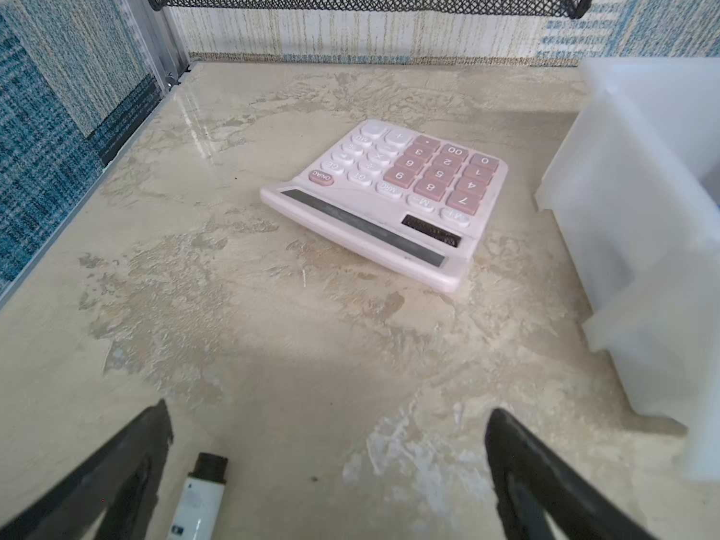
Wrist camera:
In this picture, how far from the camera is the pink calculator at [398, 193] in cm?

20.4 centimeters

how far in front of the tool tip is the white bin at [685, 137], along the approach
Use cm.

13.2 centimeters

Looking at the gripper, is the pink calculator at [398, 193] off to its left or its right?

right

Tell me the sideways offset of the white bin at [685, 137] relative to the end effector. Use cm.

right 21.4 centimeters

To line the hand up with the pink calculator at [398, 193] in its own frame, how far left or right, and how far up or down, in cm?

right 4.7 centimeters / up 2.2 centimeters

